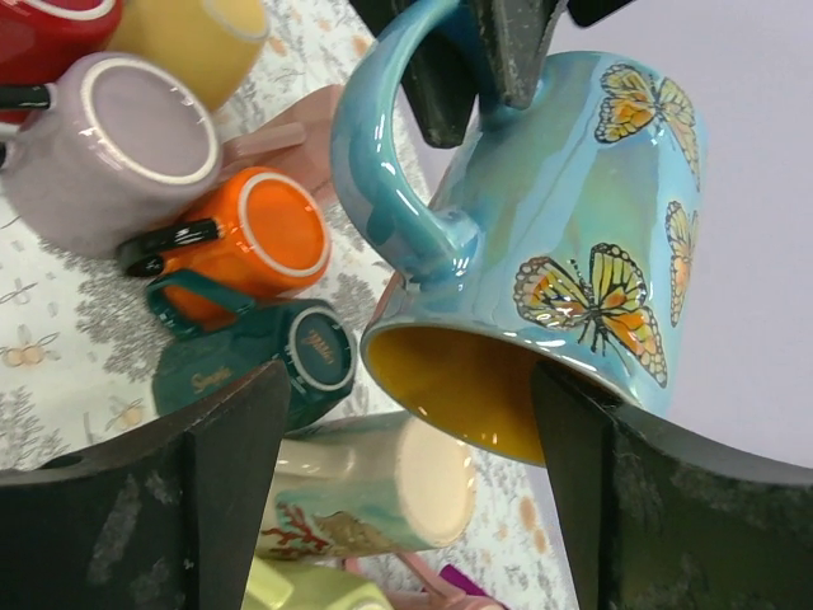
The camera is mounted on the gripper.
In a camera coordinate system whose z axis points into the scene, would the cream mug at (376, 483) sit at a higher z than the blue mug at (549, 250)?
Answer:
yes
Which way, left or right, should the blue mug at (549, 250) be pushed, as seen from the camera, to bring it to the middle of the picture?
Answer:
left
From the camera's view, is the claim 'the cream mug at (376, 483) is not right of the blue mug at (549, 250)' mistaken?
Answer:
no
